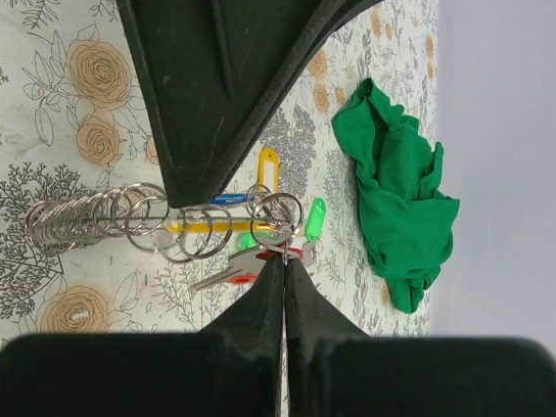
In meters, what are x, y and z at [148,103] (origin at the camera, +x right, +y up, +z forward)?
(-0.035, 0.029, 0.110)

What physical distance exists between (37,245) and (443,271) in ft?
2.093

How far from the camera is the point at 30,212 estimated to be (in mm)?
212

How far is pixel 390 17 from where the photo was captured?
0.547 metres

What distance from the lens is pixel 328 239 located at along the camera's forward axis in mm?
431

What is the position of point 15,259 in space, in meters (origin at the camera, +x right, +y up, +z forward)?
(-0.135, -0.026, 0.207)

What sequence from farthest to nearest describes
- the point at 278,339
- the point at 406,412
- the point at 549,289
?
the point at 549,289 > the point at 278,339 > the point at 406,412

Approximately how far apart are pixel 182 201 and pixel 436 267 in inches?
19.77

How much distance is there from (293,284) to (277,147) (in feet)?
0.876

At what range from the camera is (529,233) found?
60.7 centimetres

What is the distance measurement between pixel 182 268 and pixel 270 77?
20.5cm

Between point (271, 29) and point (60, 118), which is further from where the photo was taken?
point (60, 118)

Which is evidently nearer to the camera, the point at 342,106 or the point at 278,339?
the point at 278,339

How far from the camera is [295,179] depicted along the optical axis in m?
0.387

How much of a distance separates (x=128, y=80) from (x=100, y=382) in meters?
0.255

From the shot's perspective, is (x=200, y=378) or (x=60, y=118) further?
(x=60, y=118)

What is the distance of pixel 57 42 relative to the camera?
22.2cm

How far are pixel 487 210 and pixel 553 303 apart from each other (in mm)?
169

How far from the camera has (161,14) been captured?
105 millimetres

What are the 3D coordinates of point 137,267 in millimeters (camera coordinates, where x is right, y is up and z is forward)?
(-91, -38, 260)

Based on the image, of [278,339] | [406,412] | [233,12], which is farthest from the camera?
[233,12]

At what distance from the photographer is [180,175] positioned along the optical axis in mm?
115

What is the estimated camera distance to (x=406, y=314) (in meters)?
0.599
